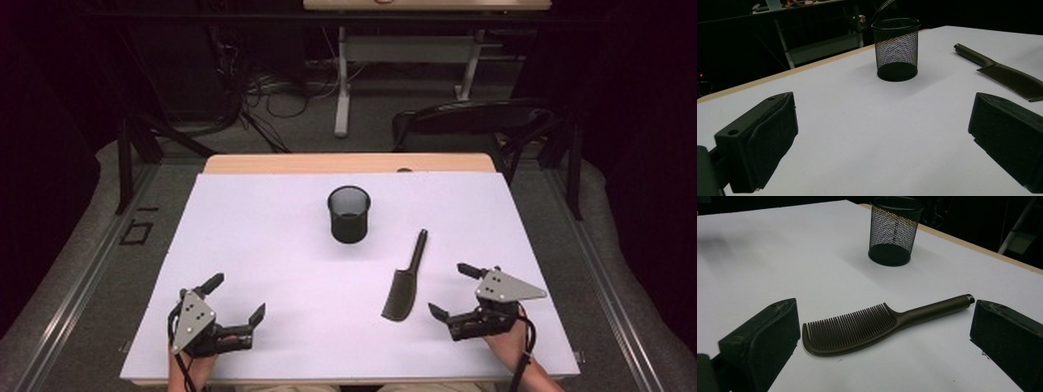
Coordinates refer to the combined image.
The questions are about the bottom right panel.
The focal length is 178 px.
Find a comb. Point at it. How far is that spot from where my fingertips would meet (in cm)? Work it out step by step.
Where the fingertips would meet: at (883, 304), depth ≈ 11.2 cm
Comb: at (877, 322), depth ≈ 20.6 cm
Forward = object depth - fingertip depth = 20.6 - 11.2 = 9.4 cm
Right of the fingertips ≈ 0.0 cm
Down from the fingertips ≈ 2.6 cm
Total distance = sqrt(forward^2 + right^2 + down^2) = sqrt(9.4^2 + 0.0^2 + 2.6^2) = 9.8 cm
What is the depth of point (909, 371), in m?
0.174
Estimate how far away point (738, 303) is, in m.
0.226
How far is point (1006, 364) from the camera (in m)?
0.074
